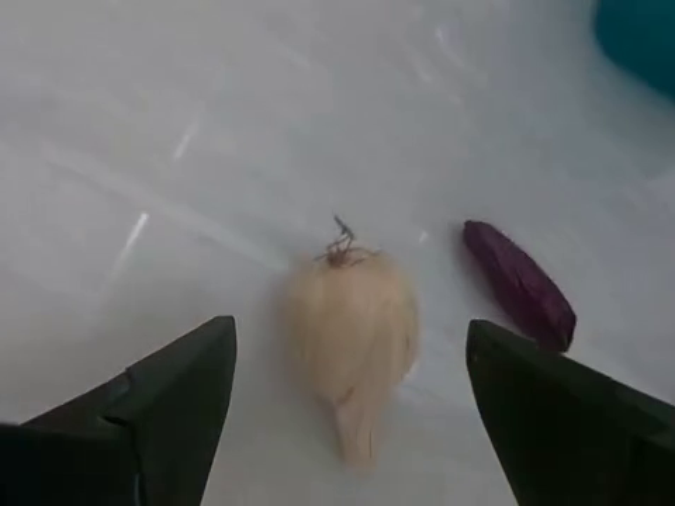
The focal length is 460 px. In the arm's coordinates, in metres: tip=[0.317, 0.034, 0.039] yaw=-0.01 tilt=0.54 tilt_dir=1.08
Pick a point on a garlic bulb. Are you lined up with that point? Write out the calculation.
Garlic bulb: at (352, 338)
Where the gripper would land: (339, 329)
Gap right in the image ≈ 0.004 m
Gap up in the image ≈ -0.003 m
Image right, in the arm's axes = (cos(yaw), sin(yaw)) = (cos(-0.01), sin(-0.01)) = (1.000, -0.010)
Image up, in the arm's axes = (-sin(yaw), cos(yaw)) = (0.010, 1.000)
Move = gap right × image right + gap up × image up = 0.004 × (1.000, -0.010) + (-0.003) × (0.010, 1.000) = (0.004, -0.003) m
New position = tip + move = (0.317, 0.034) + (0.004, -0.003) = (0.321, 0.031) m
Length of the move = √(0.004² + (-0.003)²) = 0.005 m
Lined up (within 0.02 m)? 0.005 < 0.02, so yes
